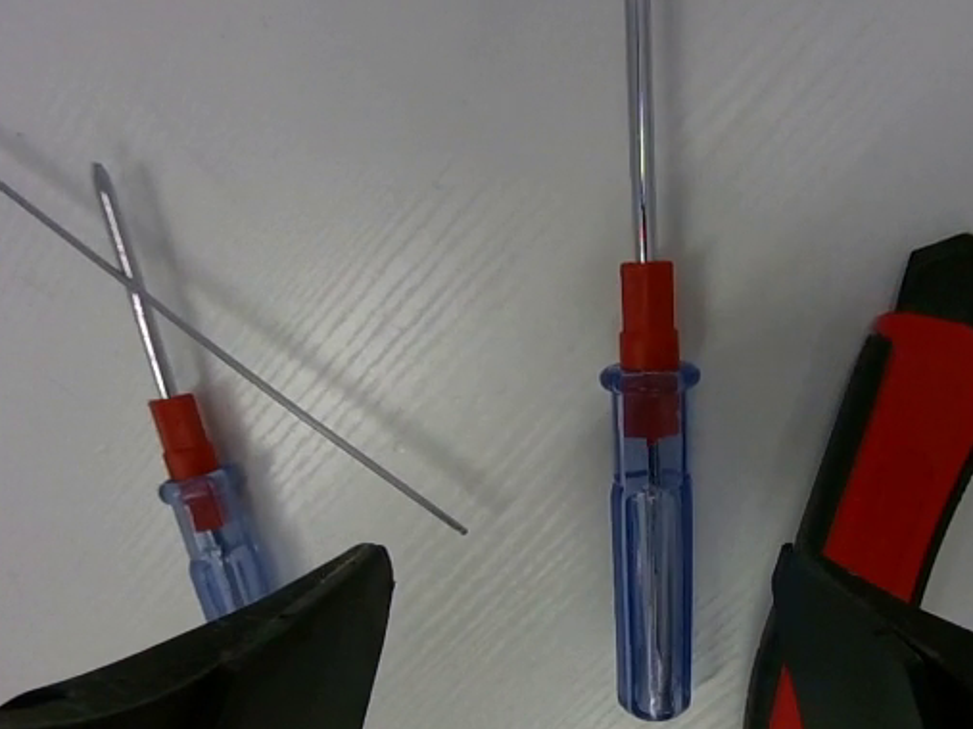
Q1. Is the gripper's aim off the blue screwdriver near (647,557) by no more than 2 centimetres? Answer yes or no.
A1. no

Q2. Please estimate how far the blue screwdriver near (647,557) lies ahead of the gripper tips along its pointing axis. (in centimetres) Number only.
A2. 2.3

